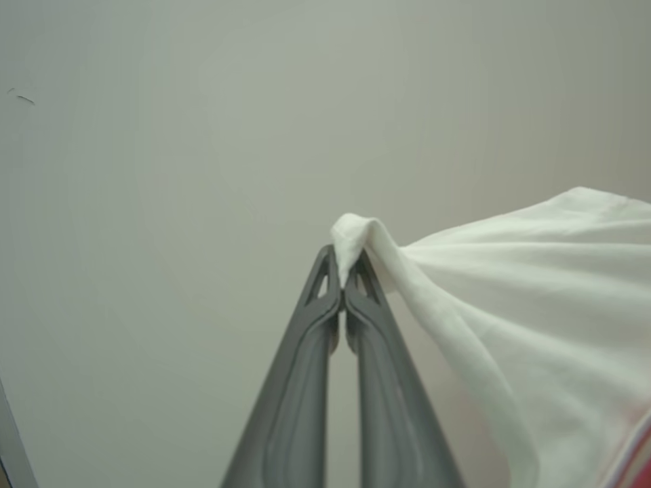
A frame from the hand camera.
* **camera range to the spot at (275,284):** 11.6 inches
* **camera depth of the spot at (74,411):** 13.9 inches
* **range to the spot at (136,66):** 11.4 inches
